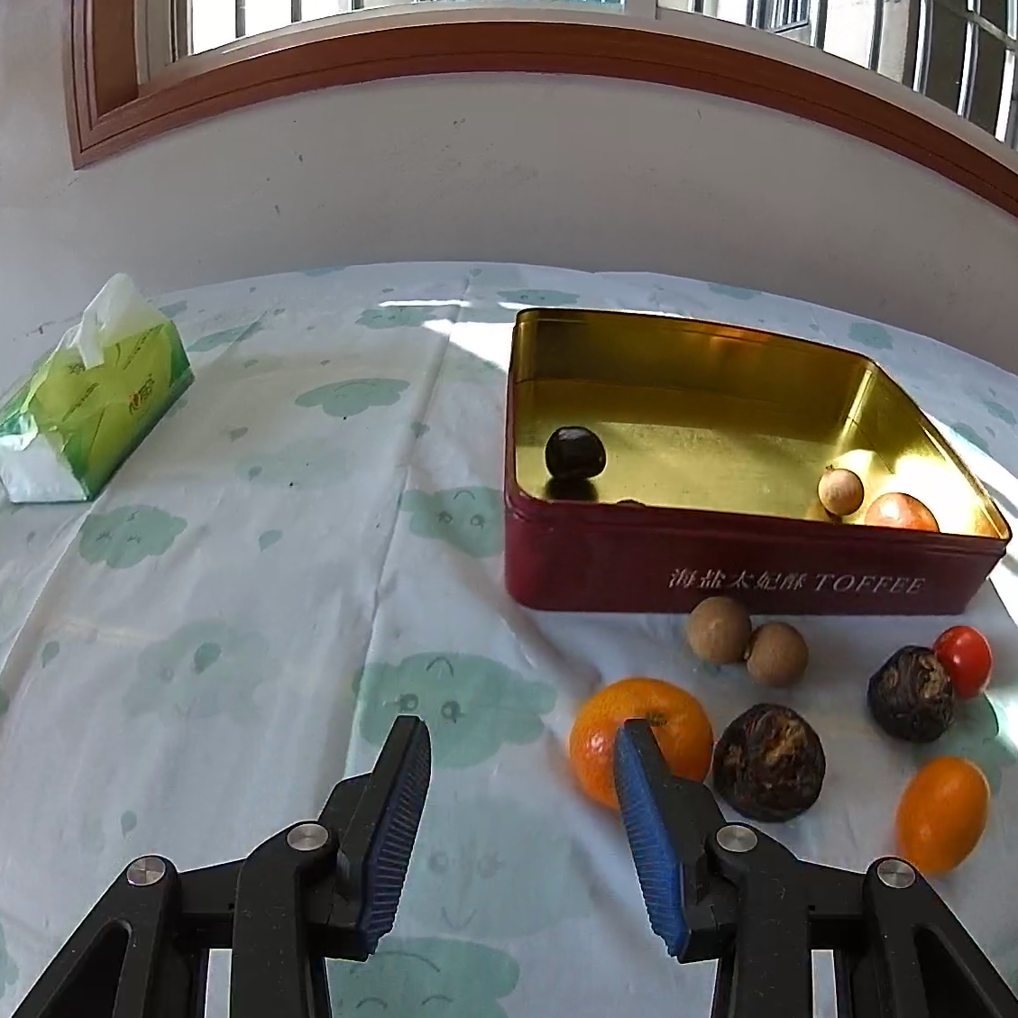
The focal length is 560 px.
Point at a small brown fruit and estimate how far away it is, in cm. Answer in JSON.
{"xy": [719, 625], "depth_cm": 18.1}
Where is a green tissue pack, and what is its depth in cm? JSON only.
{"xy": [117, 369], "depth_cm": 25.7}
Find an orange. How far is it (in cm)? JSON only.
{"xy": [678, 719], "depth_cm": 14.6}
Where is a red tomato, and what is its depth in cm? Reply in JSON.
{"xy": [964, 650], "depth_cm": 16.9}
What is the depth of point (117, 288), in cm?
23.4
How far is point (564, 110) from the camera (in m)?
0.441
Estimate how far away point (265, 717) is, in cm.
17.4
